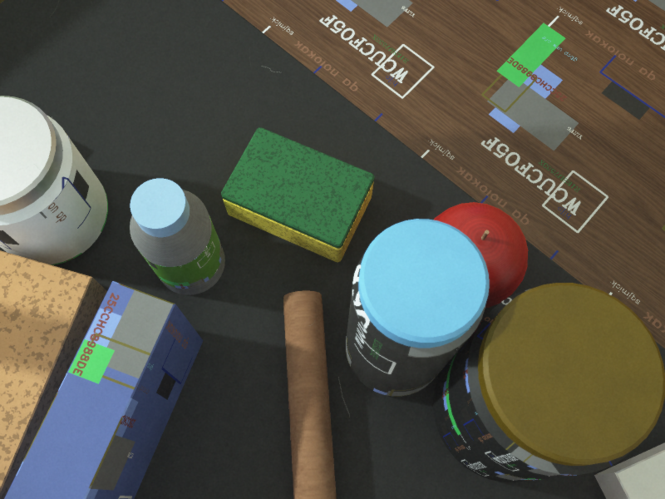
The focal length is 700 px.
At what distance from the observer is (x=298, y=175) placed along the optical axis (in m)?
0.460

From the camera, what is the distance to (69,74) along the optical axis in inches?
20.67

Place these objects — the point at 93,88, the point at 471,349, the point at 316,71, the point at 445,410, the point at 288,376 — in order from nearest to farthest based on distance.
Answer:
the point at 471,349 < the point at 445,410 < the point at 288,376 < the point at 93,88 < the point at 316,71

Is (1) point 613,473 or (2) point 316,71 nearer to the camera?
(1) point 613,473

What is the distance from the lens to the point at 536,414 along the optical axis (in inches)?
11.99

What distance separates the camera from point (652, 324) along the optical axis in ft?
3.610

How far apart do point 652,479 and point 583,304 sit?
14.5 centimetres

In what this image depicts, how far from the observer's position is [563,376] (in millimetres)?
310

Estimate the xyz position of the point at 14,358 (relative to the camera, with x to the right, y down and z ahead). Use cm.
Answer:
(-18.8, 6.5, 41.3)

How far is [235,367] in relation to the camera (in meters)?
0.451

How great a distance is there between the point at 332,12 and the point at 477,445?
1.088 metres

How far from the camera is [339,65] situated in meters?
1.260

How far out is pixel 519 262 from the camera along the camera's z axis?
42.2 cm

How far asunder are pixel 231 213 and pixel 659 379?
0.285m

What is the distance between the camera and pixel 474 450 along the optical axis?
0.370 m

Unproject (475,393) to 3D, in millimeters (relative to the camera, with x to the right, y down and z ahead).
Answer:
(66, 67, 326)

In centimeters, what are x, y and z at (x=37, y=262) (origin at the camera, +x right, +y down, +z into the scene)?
(-18.3, 0.8, 43.4)

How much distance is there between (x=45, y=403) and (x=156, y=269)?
10.2 cm

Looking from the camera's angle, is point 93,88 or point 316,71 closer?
point 93,88

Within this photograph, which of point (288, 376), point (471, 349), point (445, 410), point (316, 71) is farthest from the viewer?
point (316, 71)

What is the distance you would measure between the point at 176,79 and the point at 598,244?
33.08 inches

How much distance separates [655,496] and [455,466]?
11.2 cm

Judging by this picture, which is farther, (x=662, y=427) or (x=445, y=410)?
(x=662, y=427)
